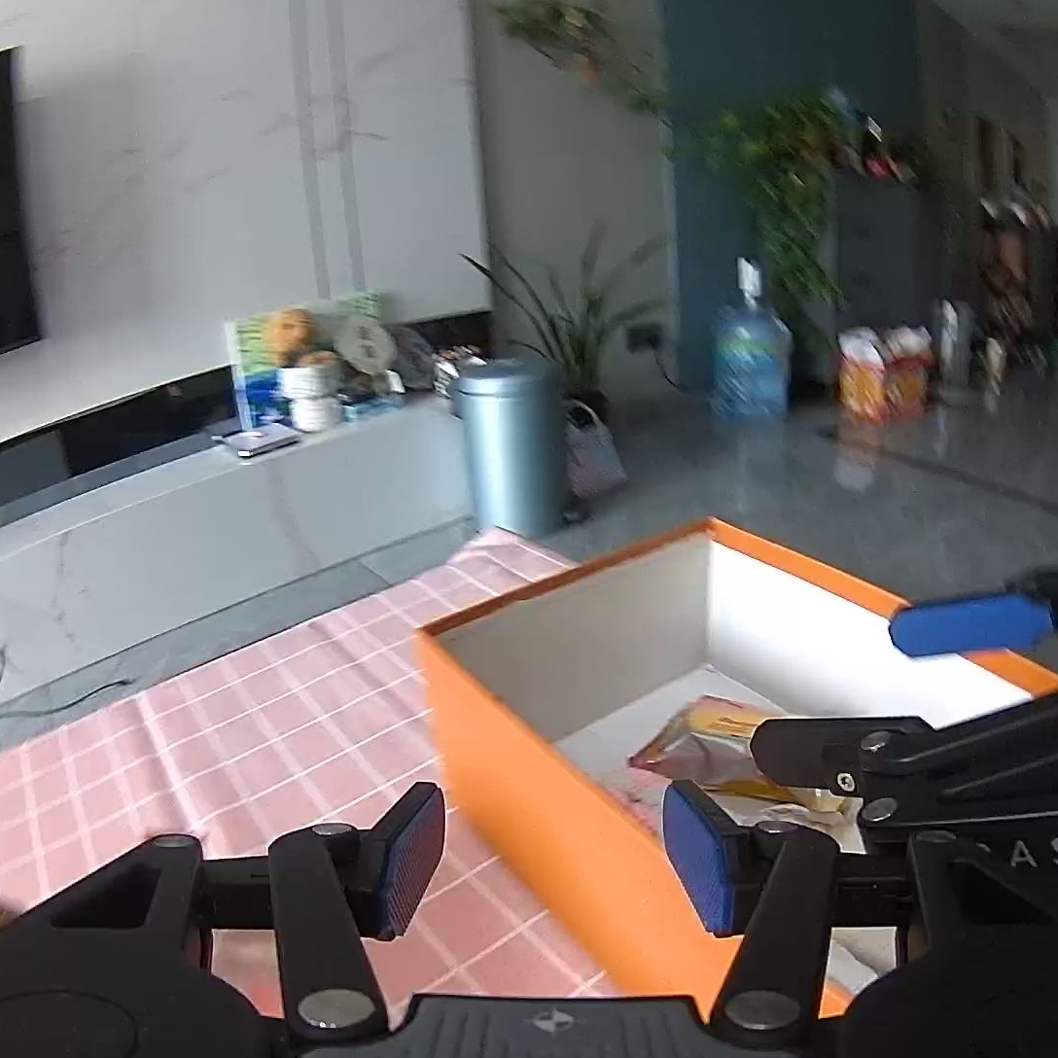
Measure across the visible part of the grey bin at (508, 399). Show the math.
True span ≈ 22.7 cm
Opposite edges: (466, 452), (565, 443)
Apparent span = √((565 - 466)² + (452 - 443)²) = 99 px
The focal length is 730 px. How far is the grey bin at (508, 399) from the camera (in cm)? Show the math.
Distance from the camera = focal length · true span / apparent span = 730 · 22.7 / 99 = 167.4 cm
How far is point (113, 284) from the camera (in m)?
1.262
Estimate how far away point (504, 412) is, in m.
1.535
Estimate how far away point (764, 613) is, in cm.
44.0
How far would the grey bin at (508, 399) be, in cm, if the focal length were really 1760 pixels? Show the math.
Distance from the camera = focal length · true span / apparent span = 1760 · 22.7 / 99 = 403.6 cm
